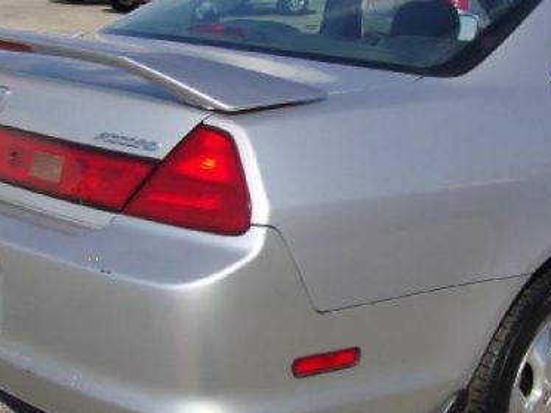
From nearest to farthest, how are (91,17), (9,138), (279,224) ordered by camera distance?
(279,224) → (9,138) → (91,17)

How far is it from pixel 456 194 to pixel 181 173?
0.65 m

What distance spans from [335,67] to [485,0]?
57 cm

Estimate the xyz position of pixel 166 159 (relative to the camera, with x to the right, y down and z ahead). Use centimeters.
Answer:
(-23, -10, 222)

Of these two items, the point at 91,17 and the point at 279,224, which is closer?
the point at 279,224

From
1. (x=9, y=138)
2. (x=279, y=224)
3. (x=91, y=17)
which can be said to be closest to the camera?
(x=279, y=224)

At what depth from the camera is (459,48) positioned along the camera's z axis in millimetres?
2751

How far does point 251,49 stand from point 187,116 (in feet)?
2.60

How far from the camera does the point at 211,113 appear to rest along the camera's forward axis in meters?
2.21

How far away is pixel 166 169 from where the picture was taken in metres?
2.22

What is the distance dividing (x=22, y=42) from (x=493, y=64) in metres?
1.21

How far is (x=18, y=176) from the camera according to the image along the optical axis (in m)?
2.51

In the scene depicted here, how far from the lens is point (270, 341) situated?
2.16 m

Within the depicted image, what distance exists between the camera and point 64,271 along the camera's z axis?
2.30m

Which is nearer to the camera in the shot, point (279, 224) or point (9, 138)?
point (279, 224)

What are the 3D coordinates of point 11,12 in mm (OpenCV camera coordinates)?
(-4815, -3562, 19510)

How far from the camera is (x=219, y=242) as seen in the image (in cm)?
214

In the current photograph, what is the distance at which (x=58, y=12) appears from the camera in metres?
20.0

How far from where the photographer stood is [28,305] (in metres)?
2.40

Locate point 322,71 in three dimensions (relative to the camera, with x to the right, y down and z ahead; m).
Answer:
(0.12, -0.34, 2.62)

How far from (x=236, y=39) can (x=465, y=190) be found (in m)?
1.01

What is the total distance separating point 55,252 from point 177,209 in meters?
0.32

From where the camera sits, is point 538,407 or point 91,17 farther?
point 91,17
